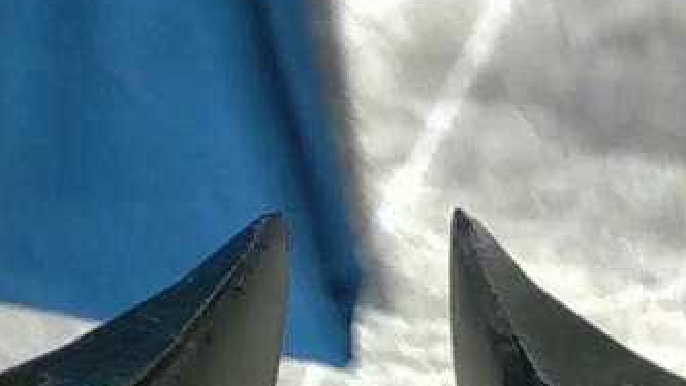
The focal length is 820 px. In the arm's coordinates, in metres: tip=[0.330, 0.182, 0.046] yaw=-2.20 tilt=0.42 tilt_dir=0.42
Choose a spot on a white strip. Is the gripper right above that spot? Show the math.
White strip: pixel (499, 3)
Spot straight below the gripper: (425, 131)
Error right in the picture ~ 0.013 m
Error up in the picture ~ 0.033 m
Picture right, in the arm's axes = (cos(yaw), sin(yaw)) = (cos(-2.20), sin(-2.20)) = (-0.589, -0.808)
Picture up, in the arm's axes = (-sin(yaw), cos(yaw)) = (0.808, -0.589)
Move = error right * picture right + error up * picture up = 0.013 * (-0.589, -0.808) + 0.033 * (0.808, -0.589) = (0.019, -0.030) m
Target = tip + move = (0.330, 0.182) + (0.019, -0.030) = (0.349, 0.152) m
Length of the move = sqrt(0.019**2 + (-0.030)**2) = 0.036 m
Lined up (within 0.02 m)? 0.036 >= 0.02, so no
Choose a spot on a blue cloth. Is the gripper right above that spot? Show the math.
Blue cloth: pixel (17, 73)
Spot straight below the gripper: (425, 131)
Error right in the picture ~ -0.107 m
Error up in the picture ~ -0.009 m (measured parallel to the ground, though from here the point appears above the landing spot)
Picture right, in the arm's axes = (cos(yaw), sin(yaw)) = (cos(-2.20), sin(-2.20)) = (-0.589, -0.808)
Picture up, in the arm's axes = (-sin(yaw), cos(yaw)) = (0.808, -0.589)
Move = error right * picture right + error up * picture up = -0.107 * (-0.589, -0.808) + (-0.009) * (0.808, -0.589) = (0.056, 0.092) m
Target = tip + move = (0.330, 0.182) + (0.056, 0.092) = (0.386, 0.274) m
Length of the move = sqrt(0.056**2 + 0.092**2) = 0.108 m
Lined up (within 0.02 m)? 0.108 >= 0.02, so no
